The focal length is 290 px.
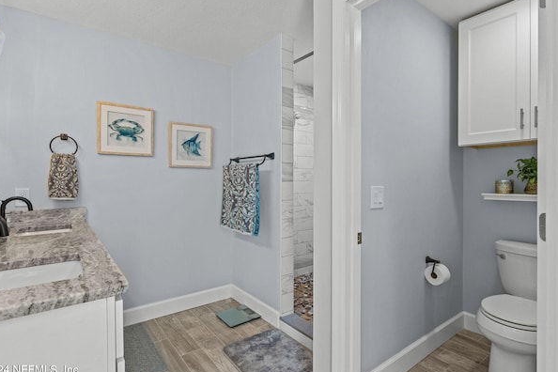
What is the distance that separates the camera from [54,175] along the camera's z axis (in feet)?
6.73

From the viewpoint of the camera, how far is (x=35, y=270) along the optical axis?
1.14 metres

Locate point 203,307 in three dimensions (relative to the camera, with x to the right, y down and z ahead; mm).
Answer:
(-724, 1165, 2770)

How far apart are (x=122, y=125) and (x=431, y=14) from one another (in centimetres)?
252

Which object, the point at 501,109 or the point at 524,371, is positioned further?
the point at 501,109

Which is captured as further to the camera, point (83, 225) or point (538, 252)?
point (83, 225)

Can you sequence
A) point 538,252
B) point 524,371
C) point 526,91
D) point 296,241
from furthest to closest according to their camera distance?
point 296,241, point 526,91, point 524,371, point 538,252

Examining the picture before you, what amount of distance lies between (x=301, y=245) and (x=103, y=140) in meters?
2.43

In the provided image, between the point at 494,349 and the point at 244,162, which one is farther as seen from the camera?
the point at 244,162

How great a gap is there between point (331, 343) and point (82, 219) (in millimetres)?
1913

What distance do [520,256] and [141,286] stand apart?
113 inches

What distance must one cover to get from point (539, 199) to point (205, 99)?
2.66 m

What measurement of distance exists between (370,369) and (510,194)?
1.50 m

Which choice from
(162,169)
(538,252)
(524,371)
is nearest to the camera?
(538,252)

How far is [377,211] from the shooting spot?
1.68 metres

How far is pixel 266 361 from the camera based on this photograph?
77.2 inches

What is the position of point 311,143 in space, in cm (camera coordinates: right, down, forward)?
(42, -55, 375)

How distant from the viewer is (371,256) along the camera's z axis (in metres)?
1.65

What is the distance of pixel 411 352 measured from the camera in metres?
1.87

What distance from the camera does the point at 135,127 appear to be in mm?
2467

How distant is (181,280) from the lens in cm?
273

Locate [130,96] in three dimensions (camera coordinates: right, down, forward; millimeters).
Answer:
(-1259, -757, 2447)

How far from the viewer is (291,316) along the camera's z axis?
2.44 meters
